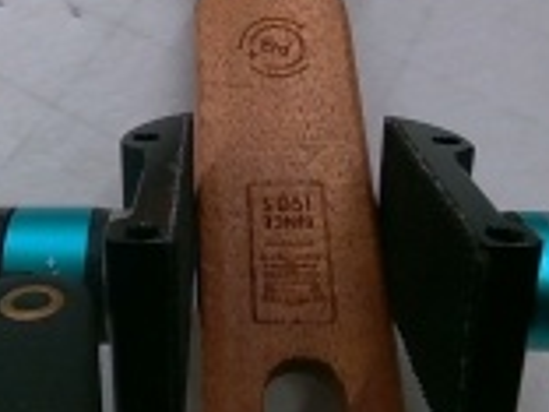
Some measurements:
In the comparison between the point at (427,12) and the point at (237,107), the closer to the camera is the point at (237,107).
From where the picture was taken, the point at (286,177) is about 96 millimeters away.
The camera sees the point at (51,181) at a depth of 119 millimeters.
